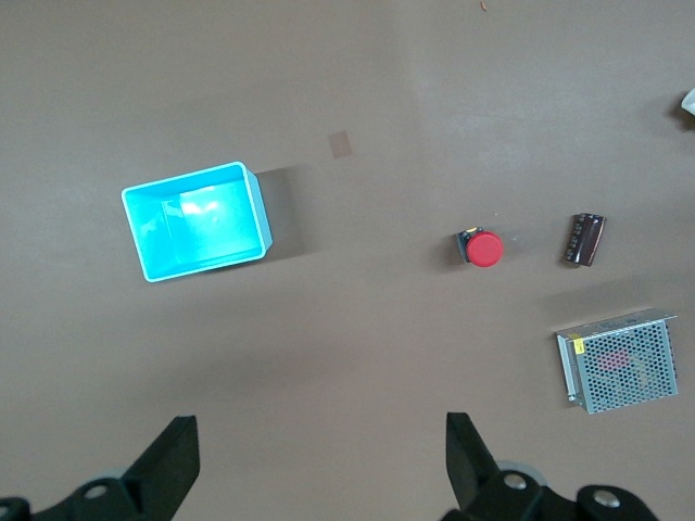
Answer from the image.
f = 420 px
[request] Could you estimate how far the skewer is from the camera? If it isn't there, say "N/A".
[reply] N/A
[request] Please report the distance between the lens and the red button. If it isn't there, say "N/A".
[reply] 450 mm.
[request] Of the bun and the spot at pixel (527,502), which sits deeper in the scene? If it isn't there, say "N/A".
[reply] N/A
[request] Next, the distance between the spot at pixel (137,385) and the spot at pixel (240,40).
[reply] 469 mm.
